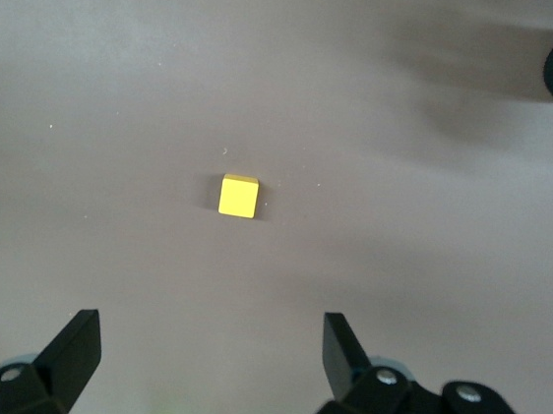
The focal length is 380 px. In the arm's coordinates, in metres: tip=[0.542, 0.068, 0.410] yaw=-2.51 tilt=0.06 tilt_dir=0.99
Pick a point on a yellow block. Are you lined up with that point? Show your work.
Yellow block: pixel (239, 191)
Where the gripper would land: (246, 188)
Offset right in the picture ≈ -0.009 m
Offset up in the picture ≈ -0.004 m
Picture right, in the arm's axes = (cos(yaw), sin(yaw)) = (cos(-2.51), sin(-2.51)) = (-0.807, -0.590)
Picture up, in the arm's axes = (-sin(yaw), cos(yaw)) = (0.590, -0.807)
Move = offset right * picture right + offset up * picture up = -0.009 * (-0.807, -0.590) + (-0.004) * (0.590, -0.807) = (0.005, 0.009) m
New position = tip + move = (0.542, 0.068) + (0.005, 0.009) = (0.547, 0.077) m
Length of the move = sqrt(0.005^2 + 0.009^2) = 0.010 m
Lined up (within 0.02 m)? 0.010 < 0.02, so yes
